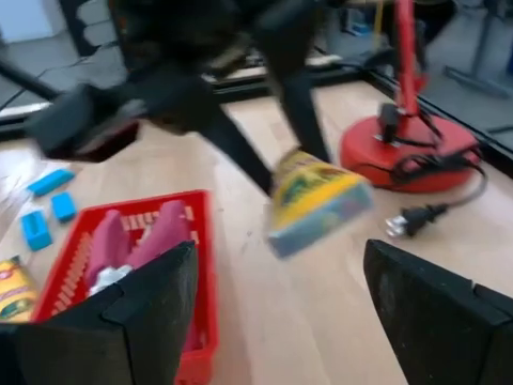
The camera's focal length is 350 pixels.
[request] What is the depth gap between the gripper fingertips and the small blue rectangular block at (61, 175), along the approach direction only?
[reply] Approx. 32.7 cm
[request] Quick one: lateral offset from the jaws to the red basket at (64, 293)?
[reply] Left by 13.5 cm
[request] Needed: the hand-frame displacement taking the fingertips to the yellow packet at (2, 278).
[reply] Left by 21.6 cm, then down by 11.1 cm, then forward by 14.7 cm
[request] How much left-right adjustment before the fingers are lined up with the small blue rectangular block at (61, 175)?
[reply] Left by 25.0 cm
